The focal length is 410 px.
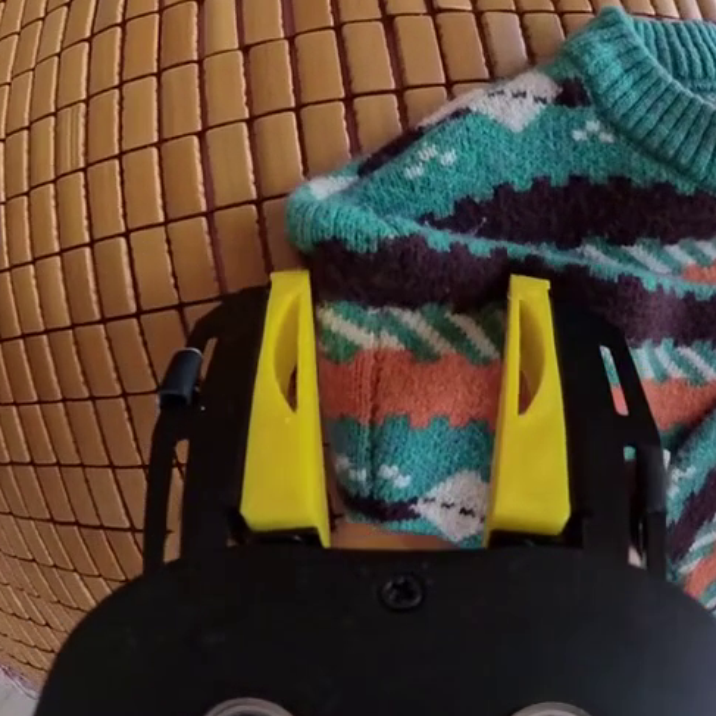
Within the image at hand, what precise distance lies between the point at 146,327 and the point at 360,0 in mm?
198

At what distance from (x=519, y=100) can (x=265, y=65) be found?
0.124 meters

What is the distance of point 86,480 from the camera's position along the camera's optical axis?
0.744 ft

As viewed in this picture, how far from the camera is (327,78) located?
0.542ft

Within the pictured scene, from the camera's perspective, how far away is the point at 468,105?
0.147 meters

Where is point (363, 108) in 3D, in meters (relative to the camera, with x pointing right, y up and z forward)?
(0.000, 0.114, 0.167)

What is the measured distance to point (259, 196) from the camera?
18.1 cm

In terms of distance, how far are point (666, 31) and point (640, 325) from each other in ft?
0.538

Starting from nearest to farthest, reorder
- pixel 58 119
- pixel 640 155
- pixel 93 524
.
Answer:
pixel 640 155, pixel 58 119, pixel 93 524

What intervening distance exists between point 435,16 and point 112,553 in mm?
367

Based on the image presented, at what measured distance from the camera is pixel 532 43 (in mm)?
156

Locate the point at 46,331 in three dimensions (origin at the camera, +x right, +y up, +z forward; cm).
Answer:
(-18.3, 0.5, 20.8)

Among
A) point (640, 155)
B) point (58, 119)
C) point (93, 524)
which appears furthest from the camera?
point (93, 524)

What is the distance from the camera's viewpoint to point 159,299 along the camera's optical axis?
0.195m

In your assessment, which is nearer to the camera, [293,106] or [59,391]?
[293,106]

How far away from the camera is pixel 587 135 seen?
144 millimetres

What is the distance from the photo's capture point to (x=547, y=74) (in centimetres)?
14.0

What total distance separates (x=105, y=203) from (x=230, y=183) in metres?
0.073

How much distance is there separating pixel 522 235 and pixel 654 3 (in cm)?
18.9

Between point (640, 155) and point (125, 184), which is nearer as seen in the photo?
point (640, 155)

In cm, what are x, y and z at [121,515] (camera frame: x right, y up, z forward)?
(-14.4, -10.1, 22.8)

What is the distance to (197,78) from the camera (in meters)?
0.169
